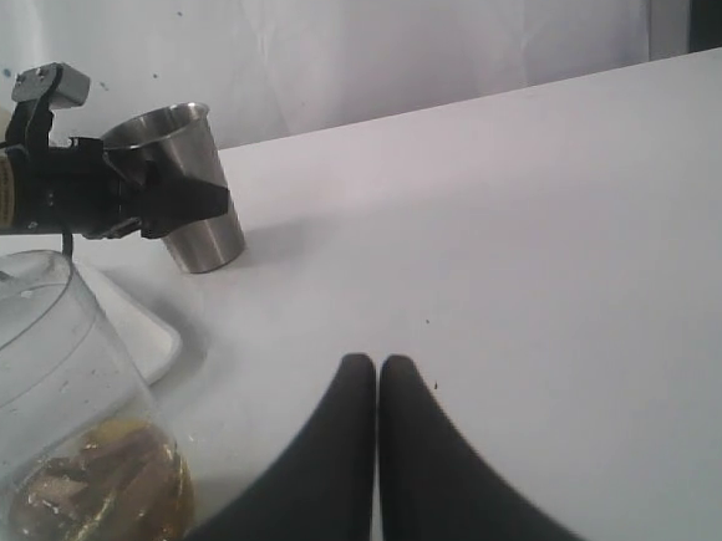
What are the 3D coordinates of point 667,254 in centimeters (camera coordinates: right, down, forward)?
(21.8, -1.2, 43.6)

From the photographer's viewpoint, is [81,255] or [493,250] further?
[81,255]

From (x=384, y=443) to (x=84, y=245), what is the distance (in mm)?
709

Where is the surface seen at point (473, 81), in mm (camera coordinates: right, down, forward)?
(151, -254, 817)

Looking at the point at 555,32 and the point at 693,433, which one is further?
the point at 555,32

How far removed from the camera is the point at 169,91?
883 mm

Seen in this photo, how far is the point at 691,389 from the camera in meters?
0.34

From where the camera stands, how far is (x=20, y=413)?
244 millimetres

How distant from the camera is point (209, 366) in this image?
0.46m

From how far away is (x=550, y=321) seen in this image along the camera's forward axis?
1.339 ft

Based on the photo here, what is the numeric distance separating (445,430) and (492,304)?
0.36 m

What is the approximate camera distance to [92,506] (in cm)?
28.3

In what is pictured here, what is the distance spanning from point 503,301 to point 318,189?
31.1 cm

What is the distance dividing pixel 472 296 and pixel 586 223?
123 millimetres

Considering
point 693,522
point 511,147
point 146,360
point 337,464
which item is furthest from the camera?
point 511,147

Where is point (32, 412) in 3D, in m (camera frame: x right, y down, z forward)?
(-0.129, 0.056, 0.247)

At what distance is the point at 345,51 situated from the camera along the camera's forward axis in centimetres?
81.4

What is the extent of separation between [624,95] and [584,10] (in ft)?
0.47

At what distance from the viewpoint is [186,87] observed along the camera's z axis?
877 mm

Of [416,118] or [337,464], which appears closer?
[337,464]

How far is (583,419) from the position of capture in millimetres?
337

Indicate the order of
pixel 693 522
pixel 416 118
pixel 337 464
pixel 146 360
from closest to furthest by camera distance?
pixel 337 464
pixel 693 522
pixel 146 360
pixel 416 118

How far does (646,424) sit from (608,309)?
9.8 centimetres
